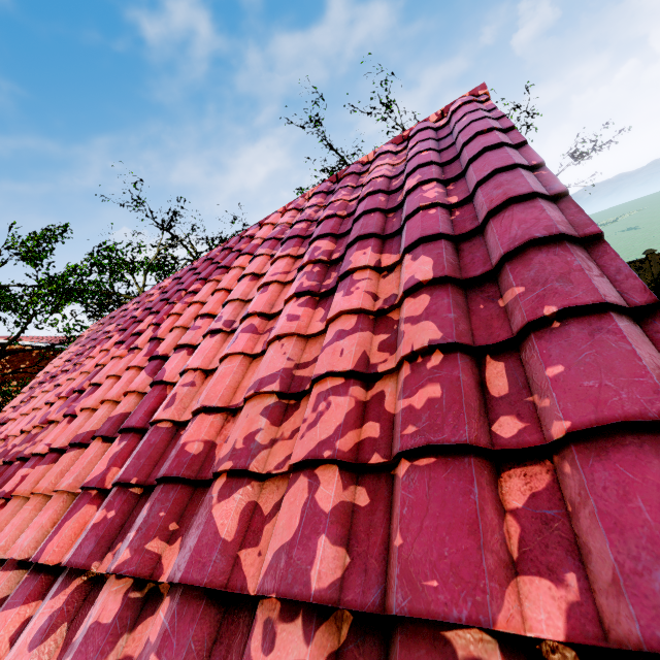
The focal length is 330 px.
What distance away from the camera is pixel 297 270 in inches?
126

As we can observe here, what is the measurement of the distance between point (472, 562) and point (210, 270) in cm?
536

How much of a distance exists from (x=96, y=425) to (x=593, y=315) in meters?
4.22

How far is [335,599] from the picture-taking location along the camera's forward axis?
1.09m

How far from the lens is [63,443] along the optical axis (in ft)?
11.8

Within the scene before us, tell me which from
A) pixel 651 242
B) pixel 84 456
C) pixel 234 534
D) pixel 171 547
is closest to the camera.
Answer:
pixel 234 534

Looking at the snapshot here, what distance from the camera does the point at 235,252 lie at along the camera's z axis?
17.7 ft

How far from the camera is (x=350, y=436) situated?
1500mm

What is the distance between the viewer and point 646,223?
1403 inches

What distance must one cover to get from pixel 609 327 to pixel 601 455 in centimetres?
49

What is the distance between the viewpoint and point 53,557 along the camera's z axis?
2166 mm

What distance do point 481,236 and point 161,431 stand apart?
2647 millimetres

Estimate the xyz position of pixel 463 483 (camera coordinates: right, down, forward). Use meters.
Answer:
(0.44, 0.50, 1.08)

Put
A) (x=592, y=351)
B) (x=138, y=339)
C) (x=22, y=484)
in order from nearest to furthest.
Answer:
(x=592, y=351) < (x=22, y=484) < (x=138, y=339)

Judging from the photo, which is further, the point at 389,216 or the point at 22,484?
the point at 22,484

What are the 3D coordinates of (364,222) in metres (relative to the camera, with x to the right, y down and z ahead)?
(0.32, -0.99, 3.02)

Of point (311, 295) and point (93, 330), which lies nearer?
point (311, 295)

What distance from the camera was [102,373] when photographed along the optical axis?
4.60 meters

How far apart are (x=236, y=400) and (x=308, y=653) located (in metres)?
1.52

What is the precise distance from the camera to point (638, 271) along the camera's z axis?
1175 centimetres

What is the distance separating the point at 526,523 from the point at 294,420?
3.92 feet

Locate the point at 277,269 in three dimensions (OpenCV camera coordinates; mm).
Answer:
(-550, -638, 3488)

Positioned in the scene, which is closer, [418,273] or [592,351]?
[592,351]
